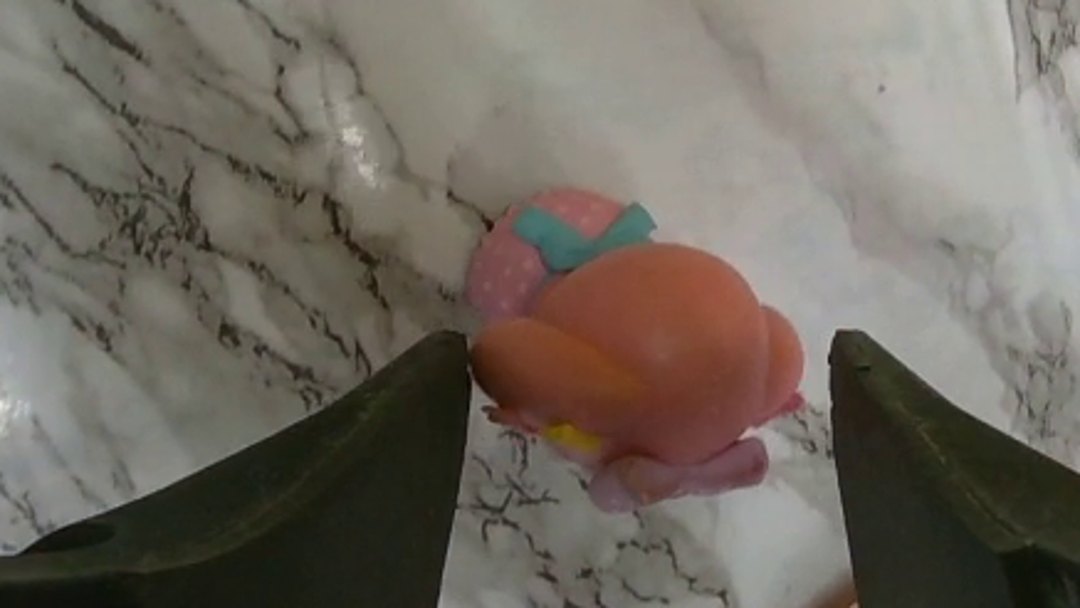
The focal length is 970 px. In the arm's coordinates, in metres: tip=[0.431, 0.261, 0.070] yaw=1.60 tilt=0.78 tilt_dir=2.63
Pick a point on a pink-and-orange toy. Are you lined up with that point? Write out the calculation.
Pink-and-orange toy: pixel (633, 334)
Going straight down, the gripper lands at: (646, 355)
Offset right in the image ≈ -0.001 m
Offset up in the image ≈ 0.003 m
Image right, in the arm's axes = (cos(yaw), sin(yaw)) = (cos(1.60), sin(1.60)) = (-0.029, 1.000)
Image up, in the arm's axes = (-sin(yaw), cos(yaw)) = (-1.000, -0.029)
Move = offset right × image right + offset up × image up = -0.001 × (-0.029, 1.000) + 0.003 × (-1.000, -0.029) = (-0.003, -0.001) m
Target = tip + move = (0.431, 0.261) + (-0.003, -0.001) = (0.428, 0.260) m
Distance to move = √((-0.003)² + (-0.001)²) = 0.003 m
Lined up (within 0.02 m)? 0.003 < 0.02, so yes
